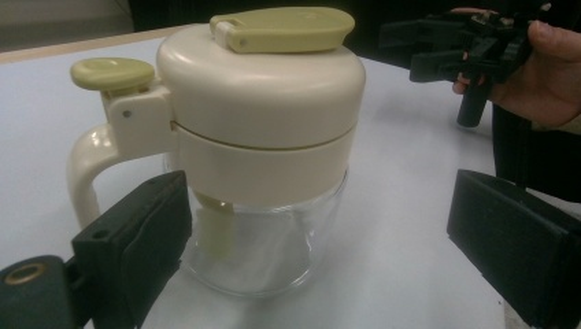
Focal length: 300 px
**Question:** From where this photo was taken, how far away is the point at (188, 113) in inches?
**Answer:** 4

**Question:** Range to the jug at (261, 137) in inches?
**Answer:** 4

**Question:** Distance of the point at (188, 113) relative to the jug at (261, 137) in inches?
**Answer:** 1

